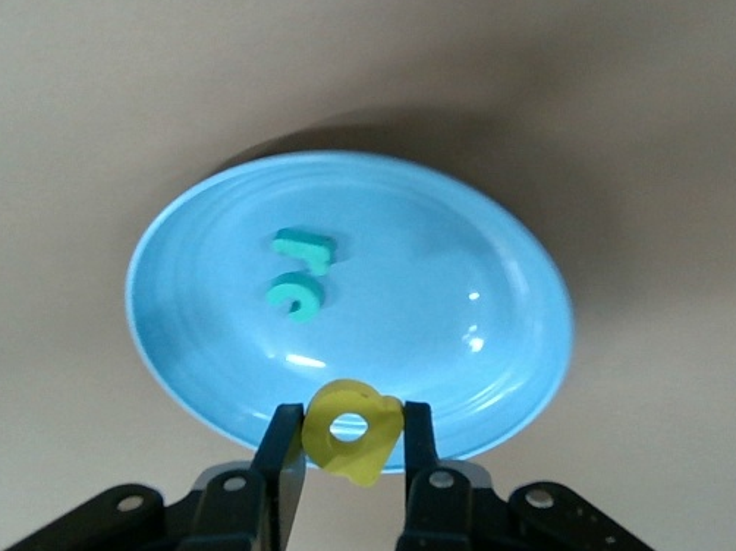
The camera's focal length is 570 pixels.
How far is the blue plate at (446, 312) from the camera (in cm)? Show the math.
True size ≈ 18.7 cm
Edge pixels: (126, 291), (571, 314)
Apparent size = √((571 - 126)² + (314 - 291)²) = 446 px
Distance from the camera = focal length × true size / apparent size = 570 × 18.7 / 446 = 23.9 cm
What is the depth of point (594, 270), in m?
0.25
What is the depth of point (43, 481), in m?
0.38
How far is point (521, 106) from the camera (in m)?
0.21
